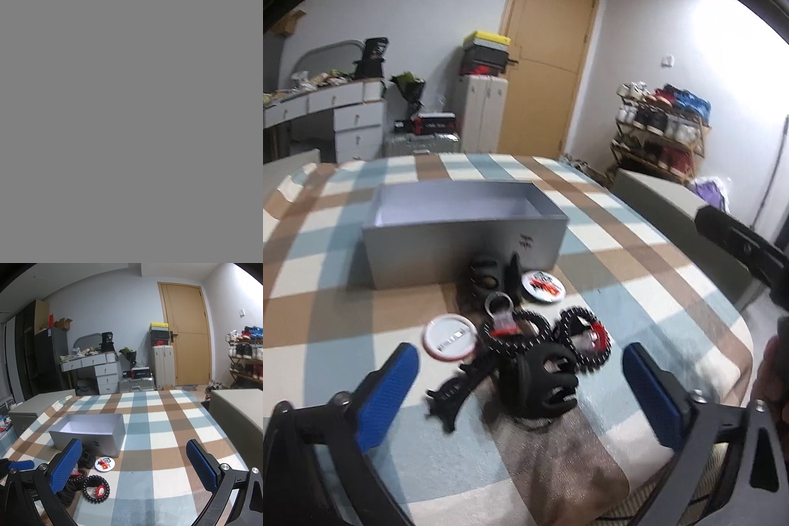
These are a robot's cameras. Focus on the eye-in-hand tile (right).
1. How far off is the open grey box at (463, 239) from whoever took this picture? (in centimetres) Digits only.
19.8
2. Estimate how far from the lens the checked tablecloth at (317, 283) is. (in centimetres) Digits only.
18.0
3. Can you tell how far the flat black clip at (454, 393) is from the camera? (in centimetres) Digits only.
13.5
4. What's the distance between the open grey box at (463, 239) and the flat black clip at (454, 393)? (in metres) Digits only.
0.118
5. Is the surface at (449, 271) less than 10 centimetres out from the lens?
no
